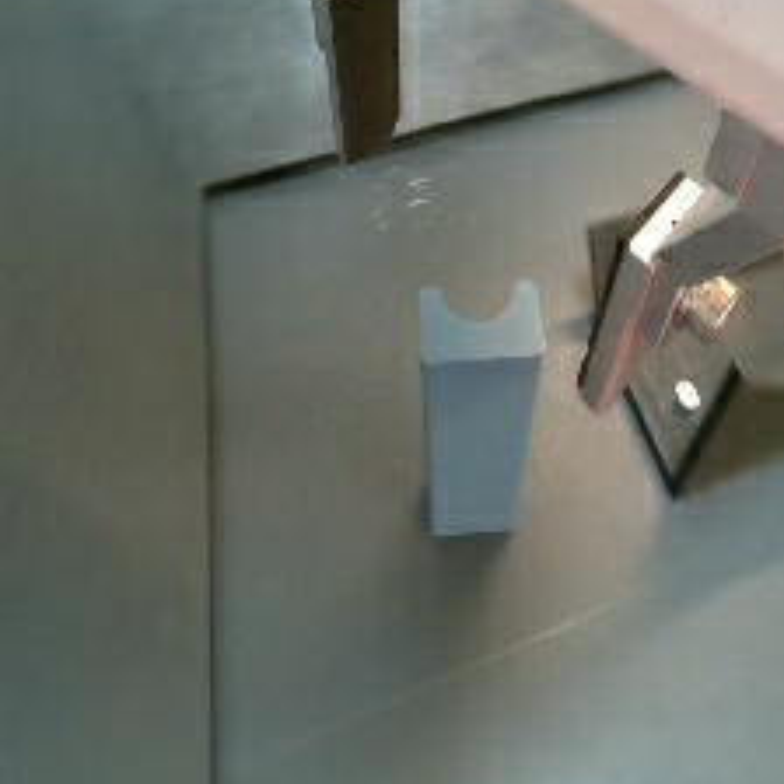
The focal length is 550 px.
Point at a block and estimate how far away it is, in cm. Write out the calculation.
Location: (481, 379)
Edges: (423, 411), (532, 406)
Span in the image = sqrt((532 - 423)^2 + (411 - 406)^2) = 109 px
Actual span ≈ 3.6 cm
Distance = focal length * actual span / span in the image = 550 * 3.6 / 109 = 18.2 cm
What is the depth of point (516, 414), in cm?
18.7
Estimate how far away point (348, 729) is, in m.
0.211
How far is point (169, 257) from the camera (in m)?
0.295
